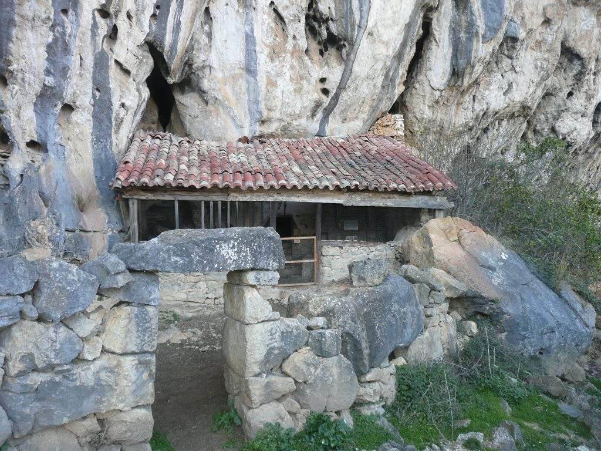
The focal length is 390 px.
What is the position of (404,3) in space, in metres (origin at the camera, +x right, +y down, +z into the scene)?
(2.58, -5.48, 9.73)

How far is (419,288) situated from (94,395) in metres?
4.12

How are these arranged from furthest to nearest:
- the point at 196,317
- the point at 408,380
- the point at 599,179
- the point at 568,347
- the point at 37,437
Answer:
the point at 599,179
the point at 196,317
the point at 568,347
the point at 408,380
the point at 37,437

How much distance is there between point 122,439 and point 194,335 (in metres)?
3.45

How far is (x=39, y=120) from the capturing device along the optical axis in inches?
247

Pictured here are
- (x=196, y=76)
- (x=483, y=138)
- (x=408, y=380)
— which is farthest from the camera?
(x=483, y=138)

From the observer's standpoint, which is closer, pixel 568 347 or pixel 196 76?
pixel 568 347

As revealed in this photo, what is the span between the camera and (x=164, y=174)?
746cm

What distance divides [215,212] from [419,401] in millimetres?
6297

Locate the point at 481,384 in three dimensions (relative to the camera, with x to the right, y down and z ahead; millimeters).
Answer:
(2497, 2197, 5426)

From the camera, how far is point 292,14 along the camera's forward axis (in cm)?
944

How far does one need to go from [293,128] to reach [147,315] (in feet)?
27.1

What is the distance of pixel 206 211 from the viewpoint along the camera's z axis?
9.91 meters

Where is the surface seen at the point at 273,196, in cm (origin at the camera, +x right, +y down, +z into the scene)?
(-54, -59, 800)

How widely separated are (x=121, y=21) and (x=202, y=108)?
2.73m

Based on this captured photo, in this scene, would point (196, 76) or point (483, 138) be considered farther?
point (483, 138)

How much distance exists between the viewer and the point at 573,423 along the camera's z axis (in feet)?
16.5

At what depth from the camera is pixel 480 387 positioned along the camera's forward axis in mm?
5398

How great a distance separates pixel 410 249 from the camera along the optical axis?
7.36 metres

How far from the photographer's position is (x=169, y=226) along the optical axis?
10852mm

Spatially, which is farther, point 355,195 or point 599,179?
point 599,179

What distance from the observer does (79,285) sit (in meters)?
2.91

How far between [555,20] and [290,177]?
31.4ft
